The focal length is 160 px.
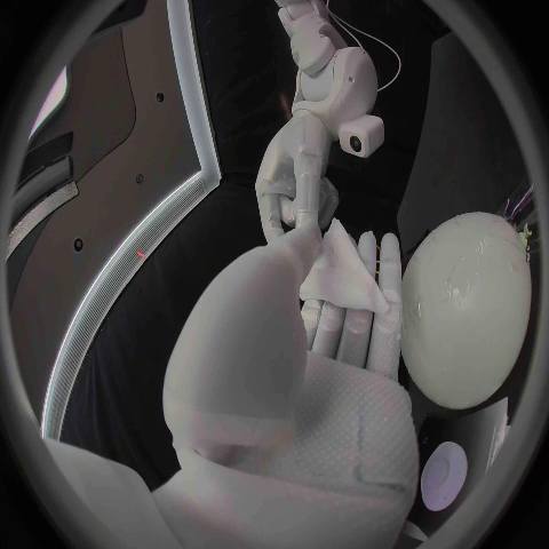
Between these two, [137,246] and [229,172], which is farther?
[229,172]

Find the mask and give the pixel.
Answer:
(343,276)

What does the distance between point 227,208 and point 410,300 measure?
50.97 inches

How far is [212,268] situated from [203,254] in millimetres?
151

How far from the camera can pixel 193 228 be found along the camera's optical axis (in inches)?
46.15

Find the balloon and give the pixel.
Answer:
(462, 310)

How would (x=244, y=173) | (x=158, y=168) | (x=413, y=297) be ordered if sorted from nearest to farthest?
(x=413, y=297), (x=158, y=168), (x=244, y=173)

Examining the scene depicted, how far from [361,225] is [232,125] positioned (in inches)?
46.98

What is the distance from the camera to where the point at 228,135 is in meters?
1.116

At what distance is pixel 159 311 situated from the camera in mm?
862

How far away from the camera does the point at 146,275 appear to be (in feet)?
3.388

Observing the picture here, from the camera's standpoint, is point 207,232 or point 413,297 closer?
point 413,297

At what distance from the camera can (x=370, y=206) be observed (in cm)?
90.1

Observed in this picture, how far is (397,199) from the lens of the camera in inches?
31.20

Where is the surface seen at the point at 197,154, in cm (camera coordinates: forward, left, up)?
(115.4, 72.4, 88.8)

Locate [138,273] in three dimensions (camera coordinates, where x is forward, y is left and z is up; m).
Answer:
(1.054, 1.214, 0.010)

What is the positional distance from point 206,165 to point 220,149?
0.183 metres

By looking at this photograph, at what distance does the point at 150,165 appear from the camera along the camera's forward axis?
2.844 feet

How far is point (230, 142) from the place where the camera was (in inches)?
45.37
